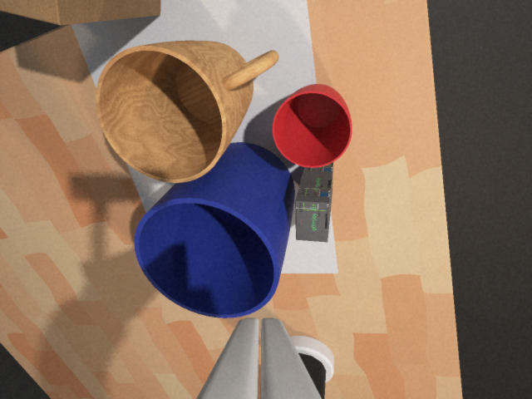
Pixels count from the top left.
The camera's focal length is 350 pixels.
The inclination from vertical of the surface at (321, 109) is 90 deg.
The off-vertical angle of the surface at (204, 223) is 4 deg.
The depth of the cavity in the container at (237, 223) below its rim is 13.1 cm.
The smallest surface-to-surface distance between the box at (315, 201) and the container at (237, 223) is 0.8 cm.
